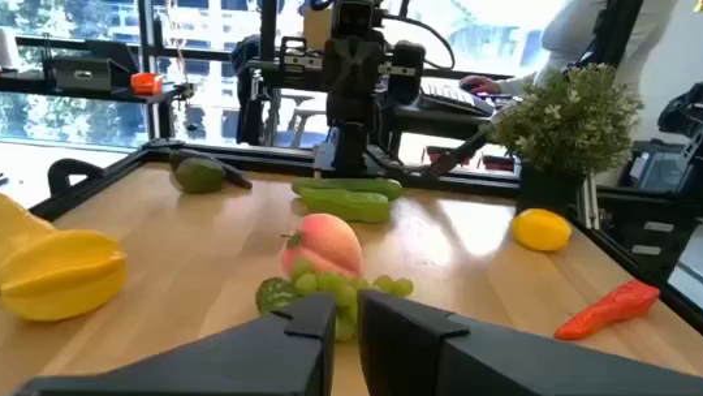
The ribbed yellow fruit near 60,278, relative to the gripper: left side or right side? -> Left for the ribbed yellow fruit near 60,278.
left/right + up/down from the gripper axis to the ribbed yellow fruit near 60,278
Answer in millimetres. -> It's 214 mm to the left and 93 mm down in the gripper's frame.
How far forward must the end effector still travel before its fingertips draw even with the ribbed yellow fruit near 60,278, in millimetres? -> Approx. 214 mm.
